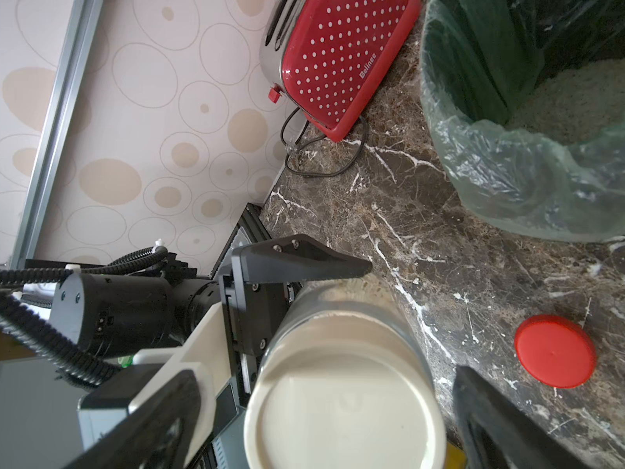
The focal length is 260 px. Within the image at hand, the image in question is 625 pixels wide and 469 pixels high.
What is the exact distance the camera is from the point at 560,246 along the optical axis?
0.994 feet

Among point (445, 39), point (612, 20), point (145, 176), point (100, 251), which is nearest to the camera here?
point (445, 39)

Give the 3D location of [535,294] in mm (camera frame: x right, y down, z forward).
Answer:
(278, 70, 312)

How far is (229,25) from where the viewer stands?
1.735ft

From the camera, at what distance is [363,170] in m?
0.52

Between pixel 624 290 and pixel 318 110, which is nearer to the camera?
pixel 624 290

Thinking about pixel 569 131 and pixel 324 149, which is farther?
pixel 324 149

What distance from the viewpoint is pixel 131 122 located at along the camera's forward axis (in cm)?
54.3

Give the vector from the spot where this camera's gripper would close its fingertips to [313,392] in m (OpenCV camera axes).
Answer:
(-0.005, 0.007, 0.008)

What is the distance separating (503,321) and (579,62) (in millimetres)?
299

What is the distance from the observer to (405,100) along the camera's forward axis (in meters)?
0.48

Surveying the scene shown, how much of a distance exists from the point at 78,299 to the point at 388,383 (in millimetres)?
200

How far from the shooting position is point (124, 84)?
505 mm

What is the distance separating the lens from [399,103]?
488 mm

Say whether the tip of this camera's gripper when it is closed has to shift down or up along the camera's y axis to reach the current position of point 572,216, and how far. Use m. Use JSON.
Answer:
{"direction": "up", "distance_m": 0.059}

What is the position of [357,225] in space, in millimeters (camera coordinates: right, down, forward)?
(91, -16, 512)

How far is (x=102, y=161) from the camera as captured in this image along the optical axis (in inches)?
21.93

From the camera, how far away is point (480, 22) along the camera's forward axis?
8.44 inches

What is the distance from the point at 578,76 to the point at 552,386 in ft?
1.07

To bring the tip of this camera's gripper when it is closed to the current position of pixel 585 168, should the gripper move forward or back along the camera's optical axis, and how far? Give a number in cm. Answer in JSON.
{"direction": "forward", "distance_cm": 2.4}

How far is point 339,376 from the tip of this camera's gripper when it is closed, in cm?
0.8

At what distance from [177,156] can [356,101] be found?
0.42 metres

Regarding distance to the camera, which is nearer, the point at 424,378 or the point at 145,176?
the point at 424,378

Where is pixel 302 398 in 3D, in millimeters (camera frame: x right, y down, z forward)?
(-3, 60, 104)

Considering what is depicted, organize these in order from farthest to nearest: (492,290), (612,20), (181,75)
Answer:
(181,75) > (492,290) > (612,20)

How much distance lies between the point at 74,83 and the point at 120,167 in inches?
6.43

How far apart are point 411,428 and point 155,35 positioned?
645mm
